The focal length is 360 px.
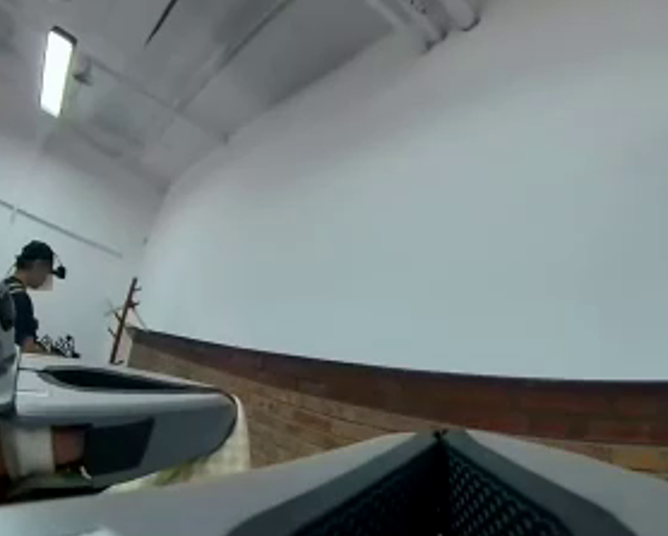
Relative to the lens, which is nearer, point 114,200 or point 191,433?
point 191,433

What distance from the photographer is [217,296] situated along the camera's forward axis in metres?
2.10

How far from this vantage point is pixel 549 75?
886mm

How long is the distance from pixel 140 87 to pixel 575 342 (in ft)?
11.48

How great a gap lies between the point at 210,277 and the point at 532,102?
1.98m

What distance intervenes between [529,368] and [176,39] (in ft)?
9.42

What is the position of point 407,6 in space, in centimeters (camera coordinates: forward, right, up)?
(127.3, 23.8, 107.2)

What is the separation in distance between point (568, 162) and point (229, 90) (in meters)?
2.49

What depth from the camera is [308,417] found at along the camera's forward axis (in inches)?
54.67

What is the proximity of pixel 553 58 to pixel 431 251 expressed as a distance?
0.74 m

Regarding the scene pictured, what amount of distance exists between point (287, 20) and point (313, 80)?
0.44 metres

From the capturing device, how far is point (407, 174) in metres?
1.22

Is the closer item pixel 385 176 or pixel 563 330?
pixel 563 330

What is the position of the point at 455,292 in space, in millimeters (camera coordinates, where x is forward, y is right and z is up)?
(918, 315, -66)

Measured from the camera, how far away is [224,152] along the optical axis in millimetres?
3070

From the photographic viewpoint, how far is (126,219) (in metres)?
4.07

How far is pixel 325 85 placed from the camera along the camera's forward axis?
2055 mm

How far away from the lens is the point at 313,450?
131.4 cm

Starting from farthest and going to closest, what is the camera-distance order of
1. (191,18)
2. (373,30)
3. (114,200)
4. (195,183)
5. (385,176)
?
(114,200) > (195,183) > (191,18) > (373,30) > (385,176)

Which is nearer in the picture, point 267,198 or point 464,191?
point 464,191

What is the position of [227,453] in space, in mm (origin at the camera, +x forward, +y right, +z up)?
(170, -54, -87)

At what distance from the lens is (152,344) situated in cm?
328.2

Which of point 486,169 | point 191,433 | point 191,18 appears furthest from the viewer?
point 191,18
